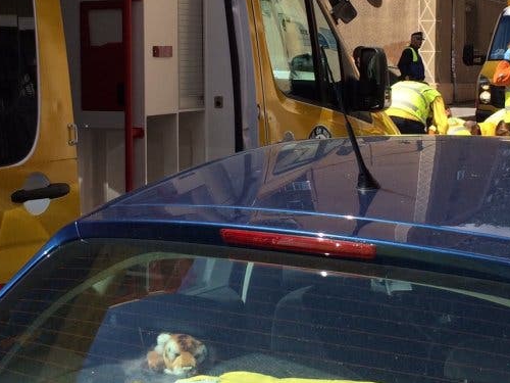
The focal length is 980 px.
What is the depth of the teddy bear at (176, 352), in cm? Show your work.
Opposite edges: (145, 356), (207, 355)
Real span ~ 11.9 cm
Span in pixels = sqrt((207 - 145)**2 + (356 - 355)**2) = 62 px
Distance = focal length * real span / span in pixels = 980 * 11.9 / 62 = 188.1 cm
